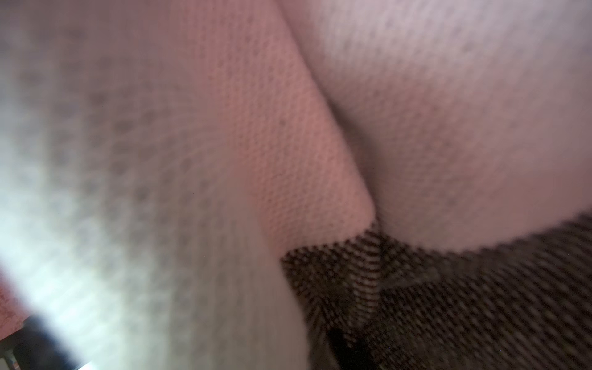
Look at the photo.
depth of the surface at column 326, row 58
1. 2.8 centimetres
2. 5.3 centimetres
2
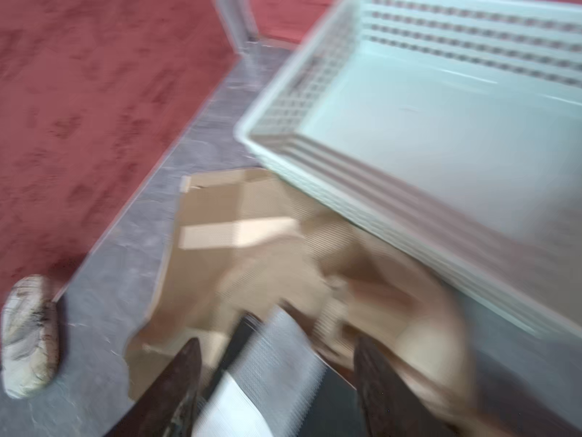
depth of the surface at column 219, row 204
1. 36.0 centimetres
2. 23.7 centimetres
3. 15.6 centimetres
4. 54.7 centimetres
1
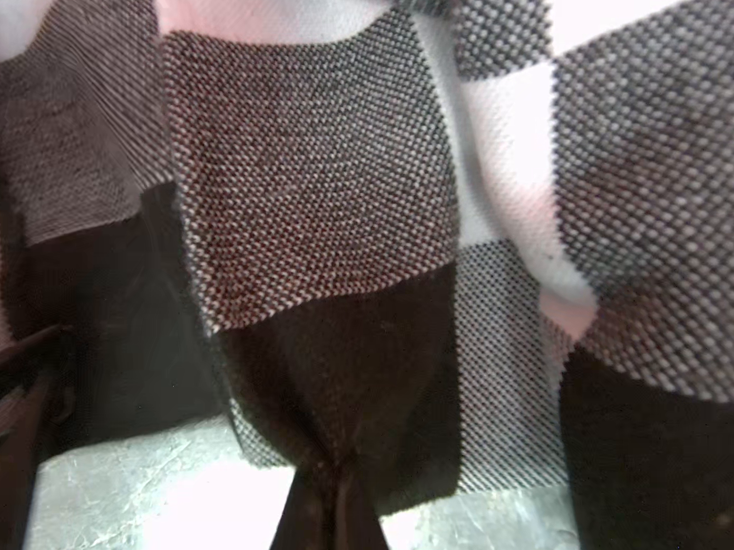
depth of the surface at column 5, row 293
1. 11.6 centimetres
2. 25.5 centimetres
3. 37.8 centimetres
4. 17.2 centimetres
1
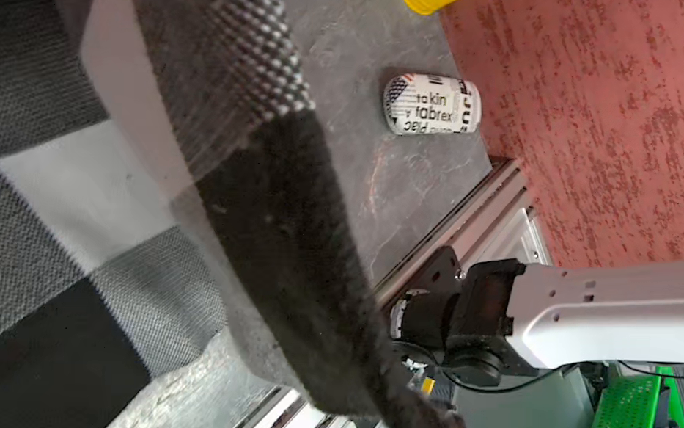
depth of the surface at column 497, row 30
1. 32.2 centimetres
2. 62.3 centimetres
2
